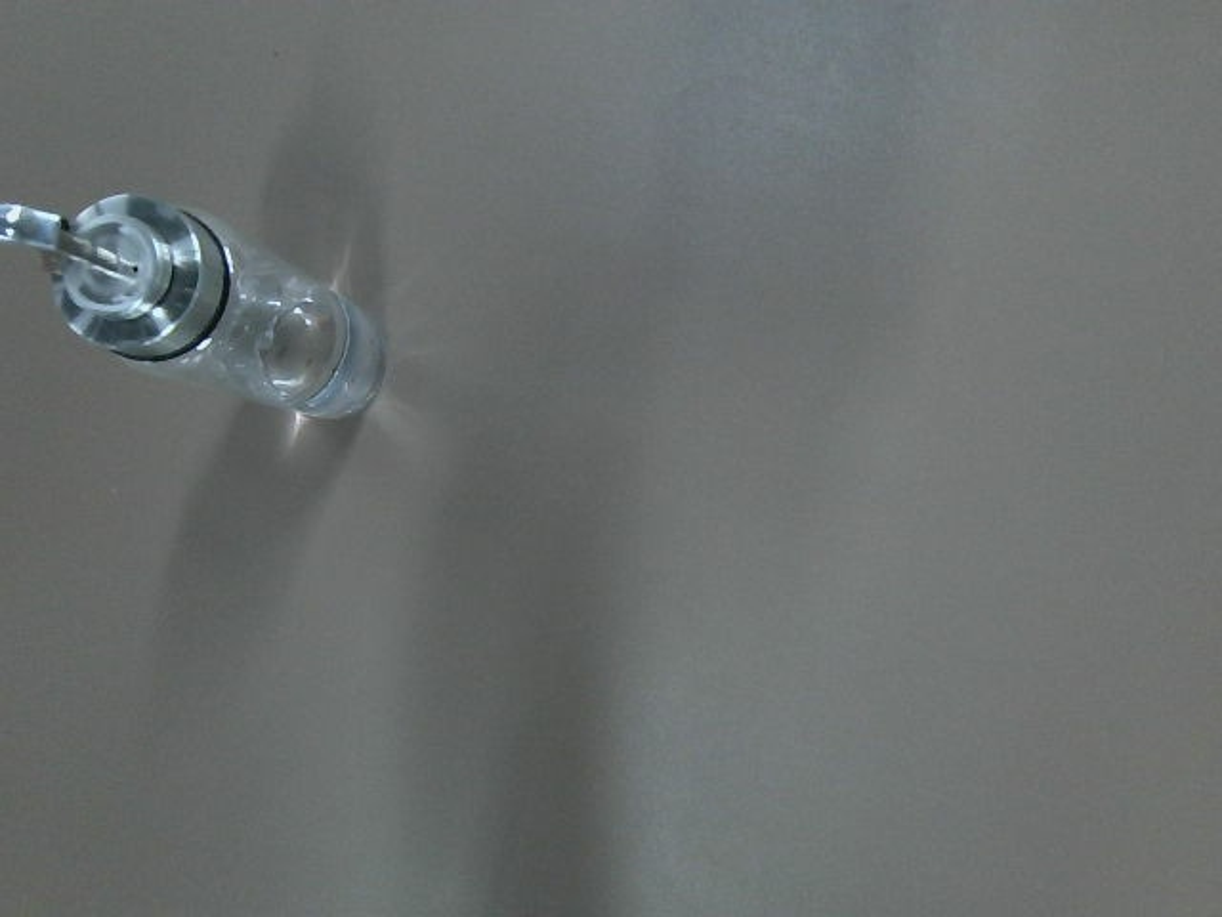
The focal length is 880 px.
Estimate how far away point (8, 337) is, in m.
0.455
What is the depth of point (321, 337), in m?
0.370
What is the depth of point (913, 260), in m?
0.429
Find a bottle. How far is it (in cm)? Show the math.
Location: (159, 285)
Endpoints: (166, 375), (212, 217)
Apparent size = √((212 − 166)² + (375 − 217)²) = 165 px
Physical size ≈ 5.6 cm
Distance = focal length × physical size / apparent size = 880 × 5.6 / 165 = 29.9 cm
